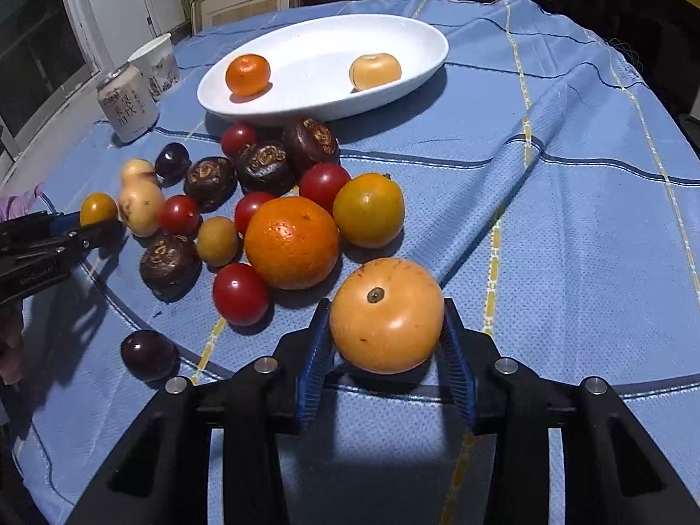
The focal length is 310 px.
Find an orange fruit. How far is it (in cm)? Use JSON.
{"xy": [291, 236], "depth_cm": 13.1}
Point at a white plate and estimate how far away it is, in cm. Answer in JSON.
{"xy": [311, 56], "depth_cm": 32.3}
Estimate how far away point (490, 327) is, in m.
0.138
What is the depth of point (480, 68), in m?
0.293
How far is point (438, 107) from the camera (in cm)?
24.9
